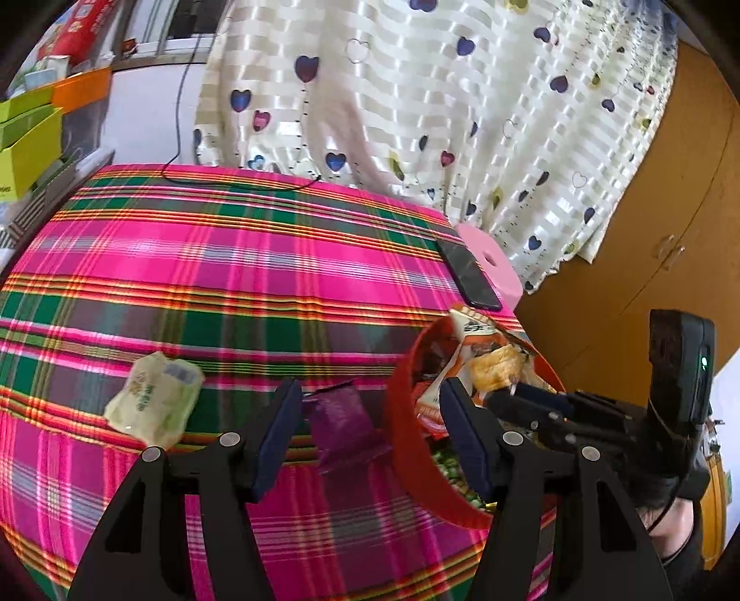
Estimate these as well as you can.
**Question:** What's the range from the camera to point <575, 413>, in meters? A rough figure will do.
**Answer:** approximately 0.16m

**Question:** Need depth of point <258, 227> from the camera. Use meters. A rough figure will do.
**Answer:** approximately 0.35m

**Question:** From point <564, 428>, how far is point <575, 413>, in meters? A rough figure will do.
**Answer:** approximately 0.06m

